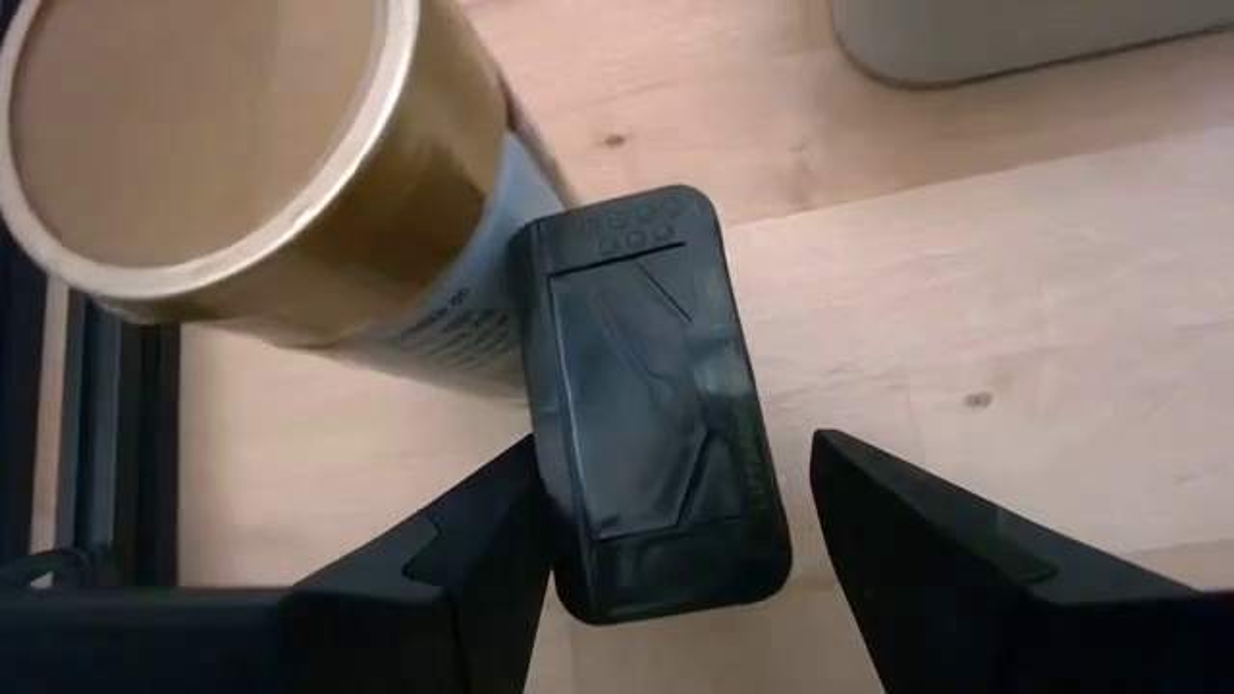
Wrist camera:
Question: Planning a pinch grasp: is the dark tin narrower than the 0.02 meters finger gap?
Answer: No.

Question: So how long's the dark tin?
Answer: Approx. 0.056 meters.

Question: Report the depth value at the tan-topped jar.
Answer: Approx. 0.069 meters.

